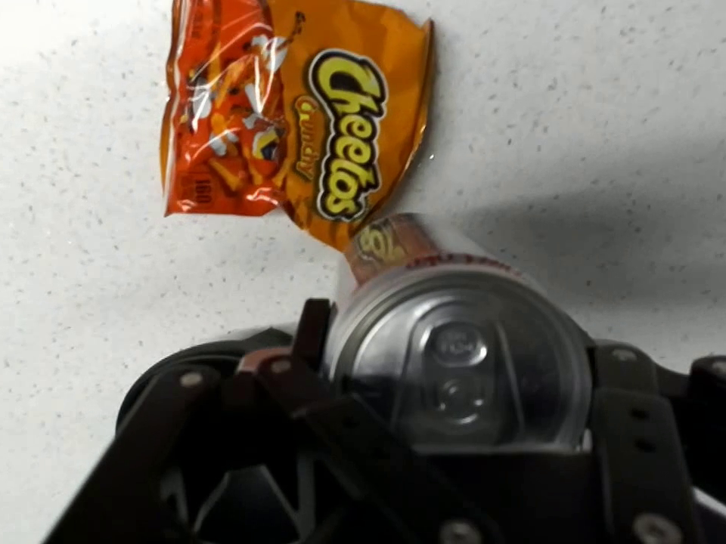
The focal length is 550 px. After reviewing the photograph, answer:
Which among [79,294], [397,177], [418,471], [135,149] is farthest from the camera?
[79,294]

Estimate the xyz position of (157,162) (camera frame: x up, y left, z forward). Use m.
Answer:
(0.057, 0.107, 0.282)

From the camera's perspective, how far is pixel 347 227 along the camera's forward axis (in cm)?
25.6

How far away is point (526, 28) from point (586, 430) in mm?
198

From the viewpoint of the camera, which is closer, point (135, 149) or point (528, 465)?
point (528, 465)

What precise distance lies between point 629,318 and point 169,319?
0.247m

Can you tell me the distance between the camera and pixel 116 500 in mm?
83

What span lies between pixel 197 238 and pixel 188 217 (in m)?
0.012

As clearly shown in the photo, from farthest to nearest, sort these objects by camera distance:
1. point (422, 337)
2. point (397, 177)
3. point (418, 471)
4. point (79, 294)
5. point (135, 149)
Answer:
1. point (79, 294)
2. point (135, 149)
3. point (397, 177)
4. point (422, 337)
5. point (418, 471)

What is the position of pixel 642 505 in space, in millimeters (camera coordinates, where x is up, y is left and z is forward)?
(-32, -38, 78)

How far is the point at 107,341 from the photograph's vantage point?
0.317 meters

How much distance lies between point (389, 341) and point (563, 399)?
0.039 metres

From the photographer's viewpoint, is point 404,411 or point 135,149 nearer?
point 404,411

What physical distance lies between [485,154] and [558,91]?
42 millimetres

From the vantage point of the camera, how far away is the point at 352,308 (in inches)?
4.75

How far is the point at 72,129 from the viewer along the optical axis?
27.8 cm

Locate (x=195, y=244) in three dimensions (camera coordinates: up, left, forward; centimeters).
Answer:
(1.5, 9.1, 29.5)

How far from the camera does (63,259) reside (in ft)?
0.988

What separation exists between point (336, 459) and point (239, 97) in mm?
192

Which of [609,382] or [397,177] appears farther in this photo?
[397,177]

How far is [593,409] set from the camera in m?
0.106

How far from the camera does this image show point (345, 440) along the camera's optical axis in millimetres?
92

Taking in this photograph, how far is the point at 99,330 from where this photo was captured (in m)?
0.315
